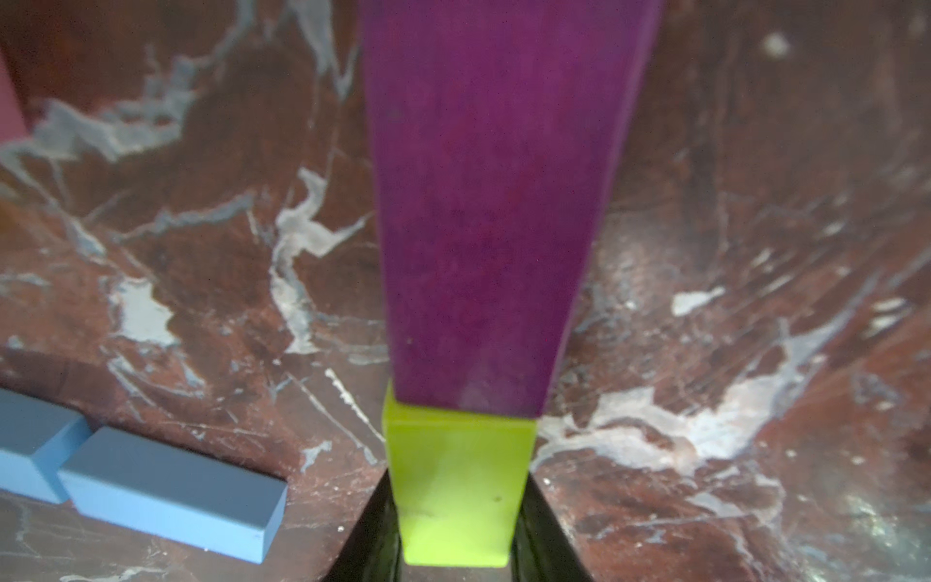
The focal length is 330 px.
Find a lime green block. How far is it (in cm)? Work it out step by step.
Location: (453, 479)
Endpoints: (389, 470), (521, 499)
Size in the image = sqrt((521 - 389)**2 + (499 - 470)**2) = 135 px
Real size ~ 3.0 cm
Distance from the camera = focal length * real size / size in the image = 330 * 3.0 / 135 = 7.3 cm
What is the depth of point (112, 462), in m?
0.097
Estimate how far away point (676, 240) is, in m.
0.055
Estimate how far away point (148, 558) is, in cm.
17.4
